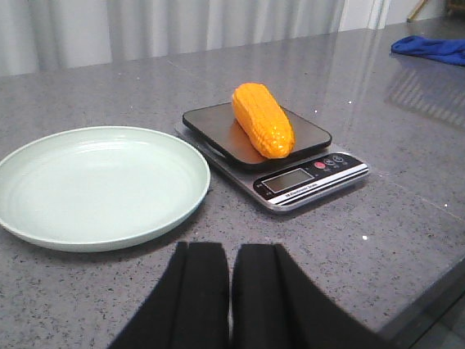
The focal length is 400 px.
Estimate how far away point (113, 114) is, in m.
0.555
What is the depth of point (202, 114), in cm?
49.8
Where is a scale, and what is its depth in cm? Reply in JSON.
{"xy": [318, 169], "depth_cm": 43.0}
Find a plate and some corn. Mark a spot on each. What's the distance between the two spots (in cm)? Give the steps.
Plate: at (92, 188), depth ≈ 39.5 cm
Corn: at (259, 115), depth ≈ 42.2 cm
Difference across the image ≈ 18.3 cm
Depth difference = 42.2 - 39.5 = 2.7 cm
Distance = √(difference across the image² + depth difference²) = √(18.3² + 2.7²) = 18.5 cm
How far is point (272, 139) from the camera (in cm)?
40.3
